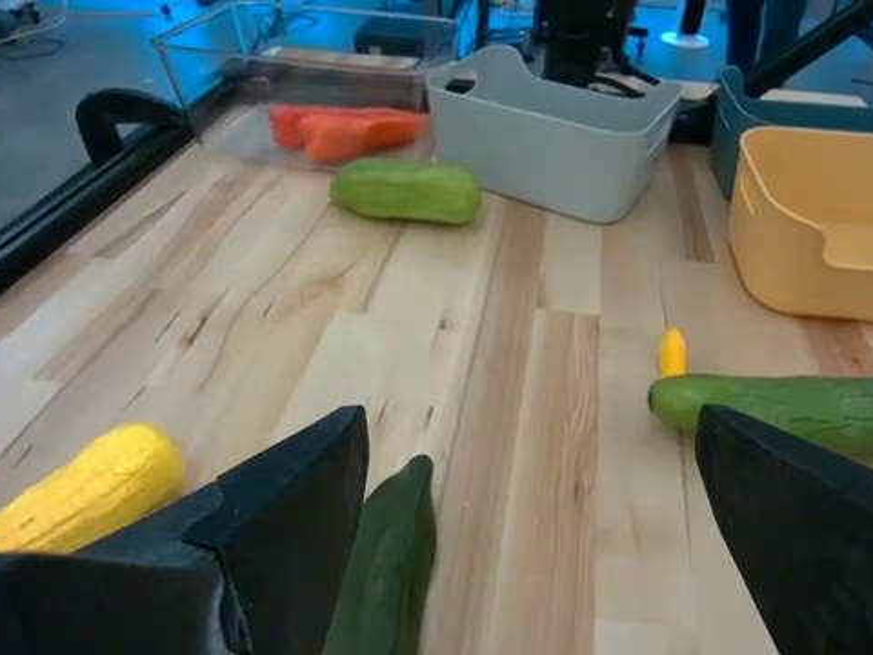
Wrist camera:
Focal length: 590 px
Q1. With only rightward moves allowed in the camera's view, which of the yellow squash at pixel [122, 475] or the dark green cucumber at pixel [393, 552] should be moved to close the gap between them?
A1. the yellow squash

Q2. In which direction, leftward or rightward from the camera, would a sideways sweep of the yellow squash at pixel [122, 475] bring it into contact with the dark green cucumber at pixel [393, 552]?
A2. rightward

